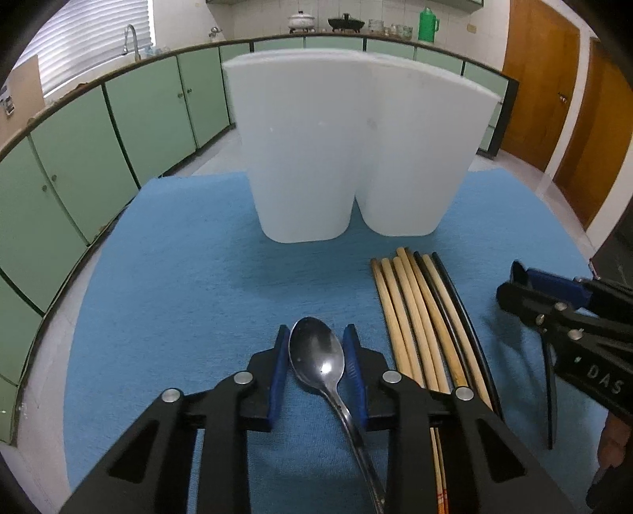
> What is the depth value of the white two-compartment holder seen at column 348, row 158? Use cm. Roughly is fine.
11
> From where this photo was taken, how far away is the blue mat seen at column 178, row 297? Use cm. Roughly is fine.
15
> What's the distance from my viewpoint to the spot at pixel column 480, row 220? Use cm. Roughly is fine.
20
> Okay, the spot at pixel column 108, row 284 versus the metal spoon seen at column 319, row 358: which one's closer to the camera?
metal spoon seen at column 319, row 358
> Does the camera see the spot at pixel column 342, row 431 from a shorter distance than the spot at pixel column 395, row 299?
Yep.
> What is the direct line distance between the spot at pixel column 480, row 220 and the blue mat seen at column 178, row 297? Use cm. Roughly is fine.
27
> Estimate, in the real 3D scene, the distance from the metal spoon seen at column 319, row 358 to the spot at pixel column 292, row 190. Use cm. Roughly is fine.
9
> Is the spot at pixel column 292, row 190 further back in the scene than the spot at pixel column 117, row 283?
Nope.
